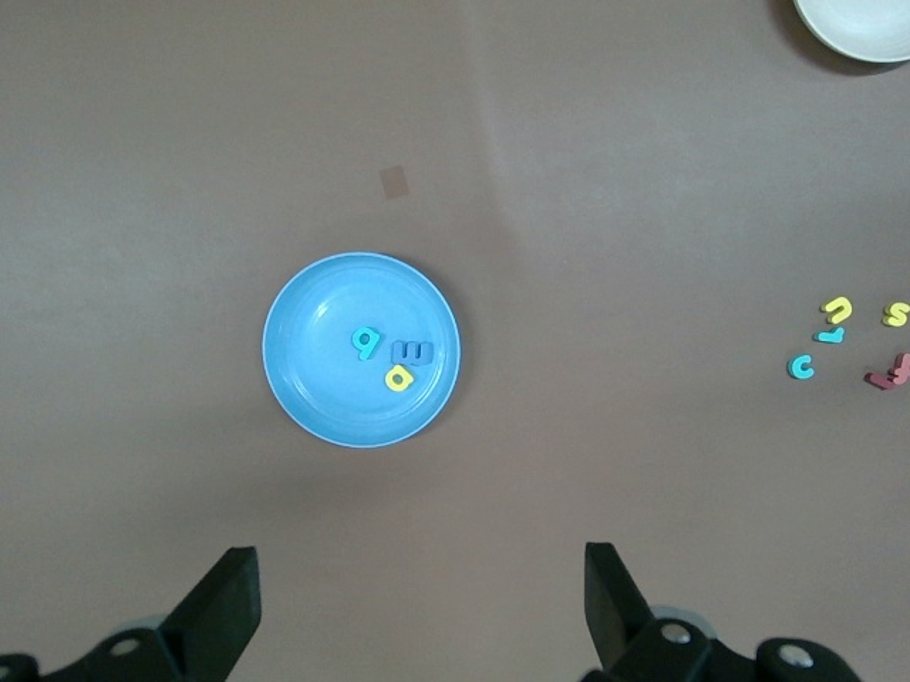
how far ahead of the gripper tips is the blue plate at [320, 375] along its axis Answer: 41.0 centimeters
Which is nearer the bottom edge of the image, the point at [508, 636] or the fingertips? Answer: The point at [508, 636]
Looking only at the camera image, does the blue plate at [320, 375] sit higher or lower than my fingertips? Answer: Higher
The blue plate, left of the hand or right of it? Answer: Left
